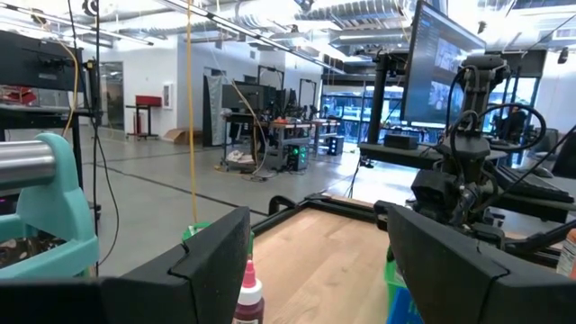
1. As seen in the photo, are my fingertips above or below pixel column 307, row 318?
Above.
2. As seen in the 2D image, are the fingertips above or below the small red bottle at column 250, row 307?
Above.
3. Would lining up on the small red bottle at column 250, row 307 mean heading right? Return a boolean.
False
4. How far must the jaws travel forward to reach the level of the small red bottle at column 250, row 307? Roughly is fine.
~0.12 m.
